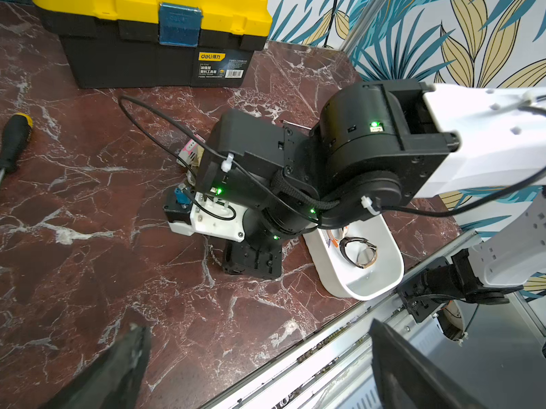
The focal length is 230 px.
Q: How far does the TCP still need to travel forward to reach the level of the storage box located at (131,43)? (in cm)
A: approx. 37.3 cm
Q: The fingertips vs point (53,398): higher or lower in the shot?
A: higher
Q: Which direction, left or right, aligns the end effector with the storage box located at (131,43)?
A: left
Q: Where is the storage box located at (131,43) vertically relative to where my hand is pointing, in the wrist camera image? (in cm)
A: 13.7 cm up
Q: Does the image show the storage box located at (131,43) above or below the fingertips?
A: above
